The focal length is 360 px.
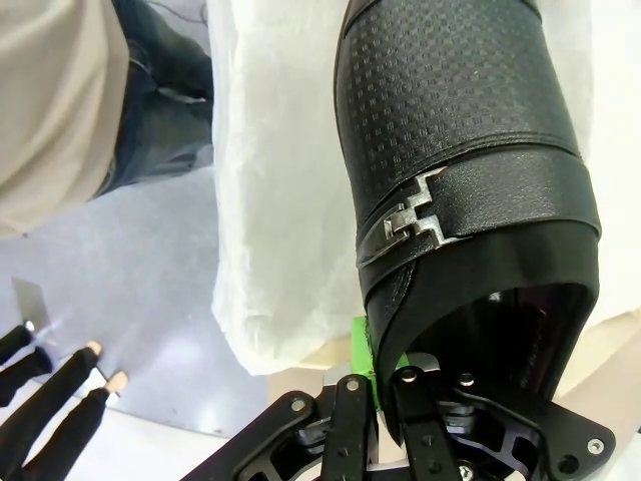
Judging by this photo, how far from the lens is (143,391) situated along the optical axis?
1645 mm

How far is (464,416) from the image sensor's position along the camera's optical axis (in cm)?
9.9

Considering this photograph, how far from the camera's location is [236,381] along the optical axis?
1.523 m

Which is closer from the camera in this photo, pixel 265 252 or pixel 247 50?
pixel 247 50

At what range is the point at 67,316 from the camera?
5.118 feet

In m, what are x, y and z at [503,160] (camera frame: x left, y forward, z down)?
(-0.051, 0.092, -0.024)

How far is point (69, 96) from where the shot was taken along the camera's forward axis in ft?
0.898

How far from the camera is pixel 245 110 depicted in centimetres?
19.2

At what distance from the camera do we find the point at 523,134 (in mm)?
92

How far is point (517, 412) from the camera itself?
0.084m

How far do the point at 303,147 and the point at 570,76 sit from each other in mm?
174

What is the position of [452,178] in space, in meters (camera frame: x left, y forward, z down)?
(-0.037, 0.098, -0.019)

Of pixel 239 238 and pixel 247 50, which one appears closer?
pixel 247 50

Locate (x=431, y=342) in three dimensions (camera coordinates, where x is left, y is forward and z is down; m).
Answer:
(-0.045, 0.144, 0.040)

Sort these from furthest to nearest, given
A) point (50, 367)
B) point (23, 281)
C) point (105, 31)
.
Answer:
point (50, 367)
point (23, 281)
point (105, 31)

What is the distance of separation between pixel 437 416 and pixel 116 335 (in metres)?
1.828

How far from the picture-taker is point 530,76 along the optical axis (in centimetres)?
9.6

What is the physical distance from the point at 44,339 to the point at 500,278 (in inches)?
93.16

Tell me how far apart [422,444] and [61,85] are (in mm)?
386

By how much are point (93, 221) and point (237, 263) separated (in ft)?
4.904

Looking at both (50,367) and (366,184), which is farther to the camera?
(50,367)

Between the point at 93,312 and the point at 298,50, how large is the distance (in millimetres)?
1779

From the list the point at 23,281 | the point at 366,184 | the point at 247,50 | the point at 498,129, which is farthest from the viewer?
the point at 23,281
